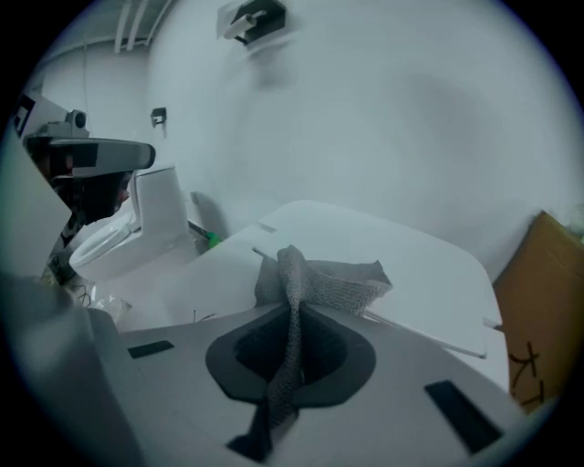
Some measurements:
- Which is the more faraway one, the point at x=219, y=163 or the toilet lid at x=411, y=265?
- the point at x=219, y=163
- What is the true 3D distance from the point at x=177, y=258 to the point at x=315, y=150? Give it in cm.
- 82.1 cm
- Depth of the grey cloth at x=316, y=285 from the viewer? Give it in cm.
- 11.8 cm
